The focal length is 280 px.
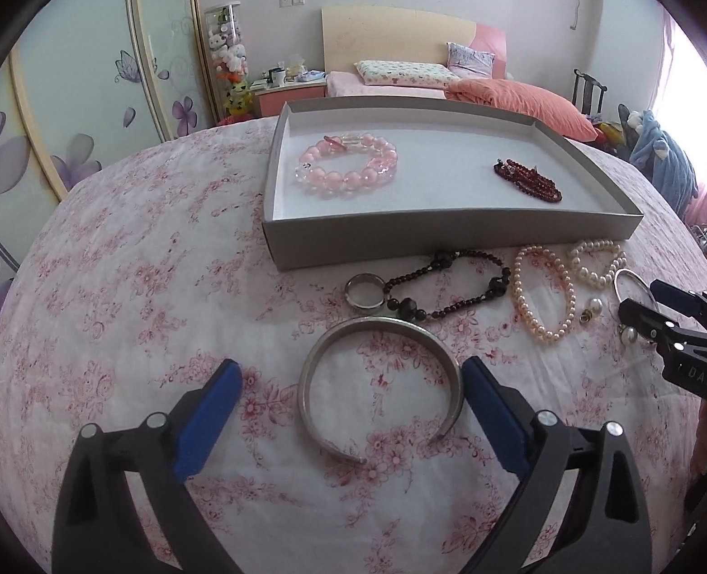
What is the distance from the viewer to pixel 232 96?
1.457 meters

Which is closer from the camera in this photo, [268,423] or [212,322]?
[268,423]

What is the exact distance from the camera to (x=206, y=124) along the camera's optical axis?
1.522m

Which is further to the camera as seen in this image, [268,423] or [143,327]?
[143,327]

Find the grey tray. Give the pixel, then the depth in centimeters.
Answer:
(444, 227), 13.4 centimeters

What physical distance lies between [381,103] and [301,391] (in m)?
0.286

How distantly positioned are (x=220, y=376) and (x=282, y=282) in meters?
0.062

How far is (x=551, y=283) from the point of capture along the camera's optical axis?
14.1cm

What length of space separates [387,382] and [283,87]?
189.2 centimetres

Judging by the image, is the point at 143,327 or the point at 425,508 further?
the point at 143,327

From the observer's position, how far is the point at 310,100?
0.785 ft

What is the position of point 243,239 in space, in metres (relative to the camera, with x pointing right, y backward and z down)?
(-0.068, -0.161, -0.030)

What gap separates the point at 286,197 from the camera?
18.1 cm

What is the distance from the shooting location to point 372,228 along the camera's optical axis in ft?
0.422

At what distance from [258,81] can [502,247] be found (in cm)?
204.8

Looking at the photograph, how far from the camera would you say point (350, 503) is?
0.081m

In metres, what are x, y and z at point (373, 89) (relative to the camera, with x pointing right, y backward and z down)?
(0.116, -1.273, -1.108)

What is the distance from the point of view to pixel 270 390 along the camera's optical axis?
0.109 meters
